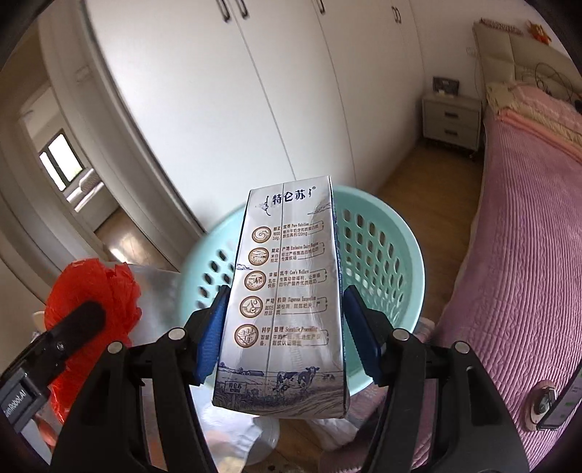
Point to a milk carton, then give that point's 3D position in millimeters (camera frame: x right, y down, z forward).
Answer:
(287,291), at (-1, 25, 101)

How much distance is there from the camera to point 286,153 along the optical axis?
0.695 m

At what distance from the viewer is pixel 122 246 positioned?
2003 mm

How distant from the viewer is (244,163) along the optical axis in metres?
0.595

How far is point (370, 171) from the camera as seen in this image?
1129mm

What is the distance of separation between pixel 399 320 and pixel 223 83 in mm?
599

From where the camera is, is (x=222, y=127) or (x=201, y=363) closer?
(x=201, y=363)

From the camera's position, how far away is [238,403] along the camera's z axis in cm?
7.0

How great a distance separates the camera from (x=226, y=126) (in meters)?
0.509

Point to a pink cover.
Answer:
(527, 226)

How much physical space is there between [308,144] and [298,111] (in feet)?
0.419

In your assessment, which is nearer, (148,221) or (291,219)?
(291,219)

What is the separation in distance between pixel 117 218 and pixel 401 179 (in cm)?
359.7

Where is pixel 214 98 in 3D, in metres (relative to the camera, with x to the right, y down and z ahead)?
(-0.187, -0.337, 0.453)

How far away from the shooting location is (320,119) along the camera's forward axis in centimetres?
74.1

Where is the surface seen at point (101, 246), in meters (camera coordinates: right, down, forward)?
(-2.383, 0.127, 2.080)

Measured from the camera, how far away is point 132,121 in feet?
1.087

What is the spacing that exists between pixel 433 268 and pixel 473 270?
0.576 m

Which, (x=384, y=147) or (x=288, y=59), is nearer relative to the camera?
(x=288, y=59)

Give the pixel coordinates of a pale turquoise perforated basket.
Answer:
(382, 255)
